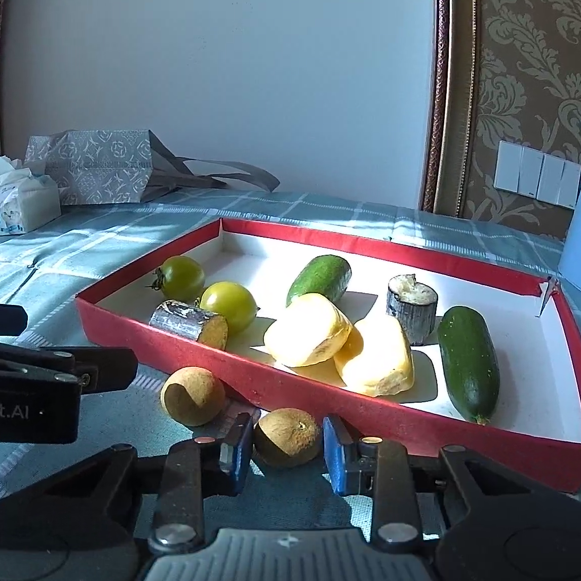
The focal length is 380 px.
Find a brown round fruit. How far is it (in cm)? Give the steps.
Pixel: (288, 436)
Opposite edges: (287, 408), (287, 468)
Size in the image = 468 - 408 = 60 px
Real size ≈ 2.6 cm
Depth = focal length * real size / size in the image = 380 * 2.6 / 60 = 16.5 cm
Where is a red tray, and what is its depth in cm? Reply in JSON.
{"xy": [392, 425], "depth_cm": 15.4}
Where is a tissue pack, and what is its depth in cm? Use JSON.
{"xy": [15, 205], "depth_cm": 42.5}
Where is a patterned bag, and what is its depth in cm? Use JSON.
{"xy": [93, 164], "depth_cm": 51.5}
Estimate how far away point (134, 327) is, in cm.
19.6
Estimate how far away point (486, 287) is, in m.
0.286
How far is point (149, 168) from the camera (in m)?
0.513
